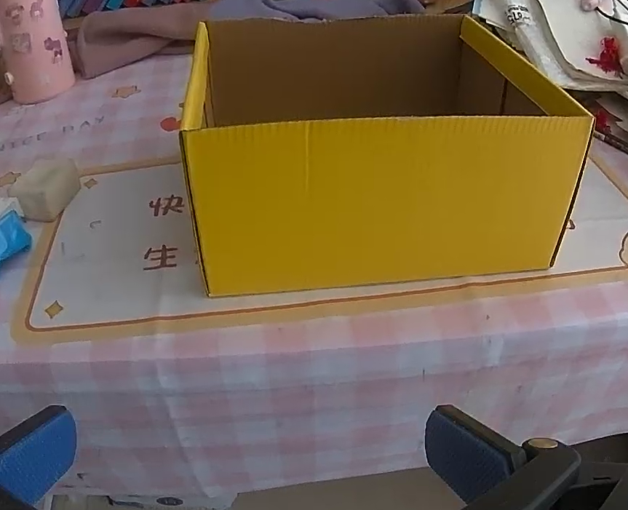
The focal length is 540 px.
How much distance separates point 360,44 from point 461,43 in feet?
0.312

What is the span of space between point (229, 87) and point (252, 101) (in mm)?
24

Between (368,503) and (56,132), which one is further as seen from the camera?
(368,503)

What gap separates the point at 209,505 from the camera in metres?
0.923

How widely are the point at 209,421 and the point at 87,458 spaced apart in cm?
11.3

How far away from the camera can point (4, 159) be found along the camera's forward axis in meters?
0.489

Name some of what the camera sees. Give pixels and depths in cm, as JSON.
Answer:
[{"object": "open yellow cardboard box", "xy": [383, 196], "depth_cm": 29.8}, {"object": "pink checked tablecloth", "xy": [266, 371], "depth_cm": 31.2}, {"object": "pink cylinder", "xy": [30, 36], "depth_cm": 54.5}, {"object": "beige block", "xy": [46, 185], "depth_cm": 39.5}]

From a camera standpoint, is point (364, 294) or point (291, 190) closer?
point (291, 190)

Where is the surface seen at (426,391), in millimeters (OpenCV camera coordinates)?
(74, 88, 342)

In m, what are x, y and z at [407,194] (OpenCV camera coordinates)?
(0.052, -0.034, 0.299)

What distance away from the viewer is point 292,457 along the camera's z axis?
0.379 metres

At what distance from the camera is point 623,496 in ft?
0.220

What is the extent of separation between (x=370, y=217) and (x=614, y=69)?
45.7 centimetres

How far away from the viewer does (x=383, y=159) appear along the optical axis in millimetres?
282

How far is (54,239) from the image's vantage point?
1.260 ft

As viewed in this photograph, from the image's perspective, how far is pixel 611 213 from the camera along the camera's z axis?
41.7 cm

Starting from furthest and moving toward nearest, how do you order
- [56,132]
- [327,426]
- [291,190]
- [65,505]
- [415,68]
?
[65,505] → [56,132] → [415,68] → [327,426] → [291,190]

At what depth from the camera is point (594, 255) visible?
1.229 feet
